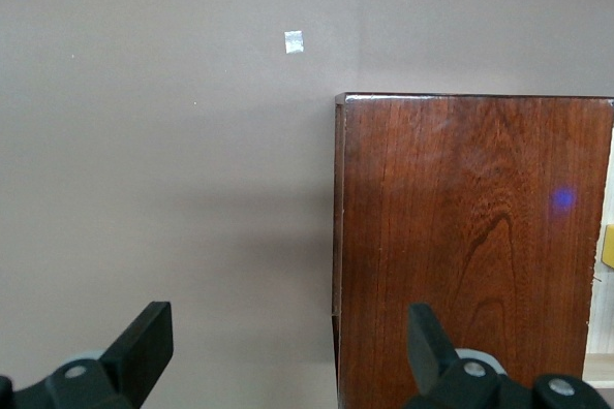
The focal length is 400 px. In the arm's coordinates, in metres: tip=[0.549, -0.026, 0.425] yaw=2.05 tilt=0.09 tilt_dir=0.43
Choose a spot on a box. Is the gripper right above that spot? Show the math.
Box: pixel (468, 245)
Spot straight below the gripper: (310, 156)
Error right in the picture: about 0.157 m
Error up in the picture: about -0.058 m
Picture right, in the arm's axes = (cos(yaw), sin(yaw)) = (cos(2.05), sin(2.05)) = (-0.461, 0.887)
Picture up, in the arm's axes = (-sin(yaw), cos(yaw)) = (-0.887, -0.461)
Move = error right * picture right + error up * picture up = 0.157 * (-0.461, 0.887) + (-0.058) * (-0.887, -0.461) = (-0.021, 0.166) m
Goal = tip + move = (0.549, -0.026) + (-0.021, 0.166) = (0.528, 0.140) m
Distance to move = sqrt((-0.021)^2 + 0.166^2) = 0.167 m
Lined up (within 0.02 m)? 0.167 >= 0.02, so no
